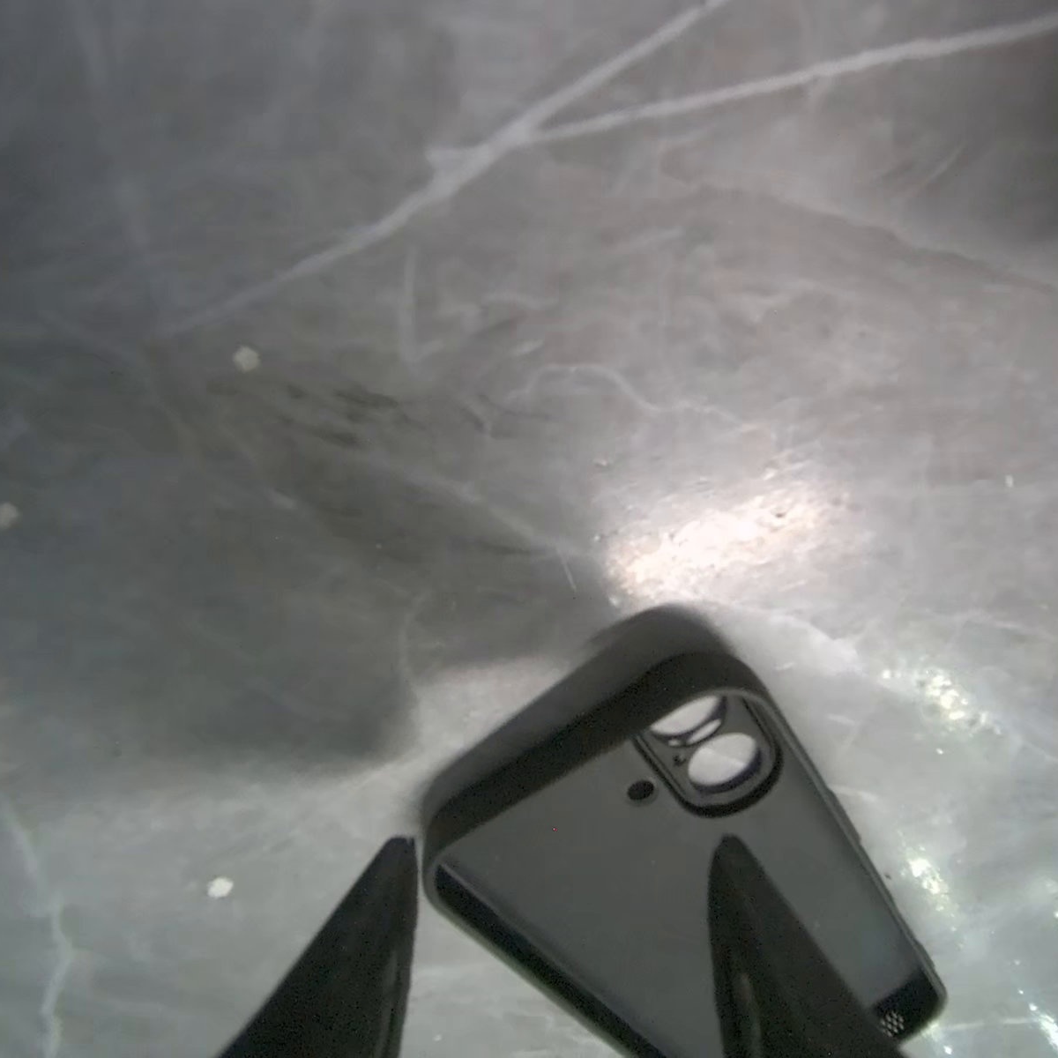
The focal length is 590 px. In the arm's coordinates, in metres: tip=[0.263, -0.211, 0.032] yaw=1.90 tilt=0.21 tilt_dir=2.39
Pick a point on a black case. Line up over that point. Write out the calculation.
Black case: pixel (562, 868)
Where the gripper would land: (546, 792)
Offset right in the image ≈ 0.004 m
Offset up in the image ≈ -0.025 m
Image right, in the arm's axes = (cos(yaw), sin(yaw)) = (cos(1.90), sin(1.90)) = (-0.323, 0.946)
Image up, in the arm's axes = (-sin(yaw), cos(yaw)) = (-0.946, -0.323)
Move = offset right × image right + offset up × image up = 0.004 × (-0.323, 0.946) + (-0.025) × (-0.946, -0.323) = (0.022, 0.012) m
Target = tip + move = (0.263, -0.211) + (0.022, 0.012) = (0.285, -0.199) m
Distance to move = √(0.022² + 0.012²) = 0.025 m
Already lined up (within 0.02 m)? 0.025 ≥ 0.02, so no
